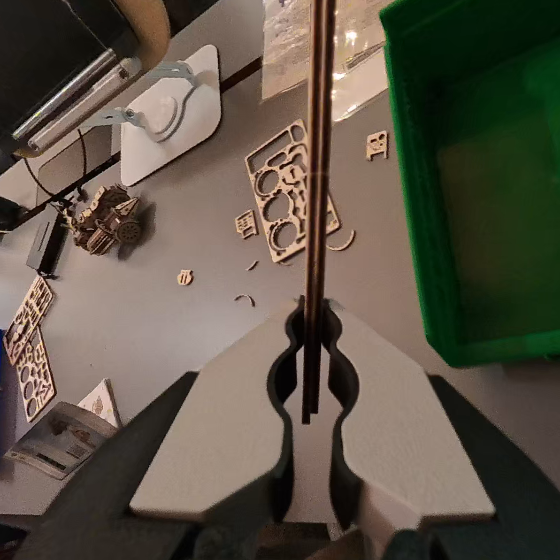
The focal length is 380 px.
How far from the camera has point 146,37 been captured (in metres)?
0.47

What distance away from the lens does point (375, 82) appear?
1.490 ft

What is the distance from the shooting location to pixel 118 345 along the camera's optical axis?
0.60 metres

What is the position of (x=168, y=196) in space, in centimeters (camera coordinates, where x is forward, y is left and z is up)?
(62.4, 16.6, 11.5)

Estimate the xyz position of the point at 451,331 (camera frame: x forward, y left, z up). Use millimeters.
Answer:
(282, -136, -44)

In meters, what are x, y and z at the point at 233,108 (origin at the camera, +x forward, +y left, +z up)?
(0.589, 0.060, 0.231)

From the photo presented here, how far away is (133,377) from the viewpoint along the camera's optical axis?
0.56 m

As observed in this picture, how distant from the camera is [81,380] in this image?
62.9 cm

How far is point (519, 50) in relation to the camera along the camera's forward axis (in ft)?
1.18

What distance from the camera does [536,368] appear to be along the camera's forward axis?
0.28 m

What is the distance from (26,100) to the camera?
544 millimetres

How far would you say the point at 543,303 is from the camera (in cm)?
28.8

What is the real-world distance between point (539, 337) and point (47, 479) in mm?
730
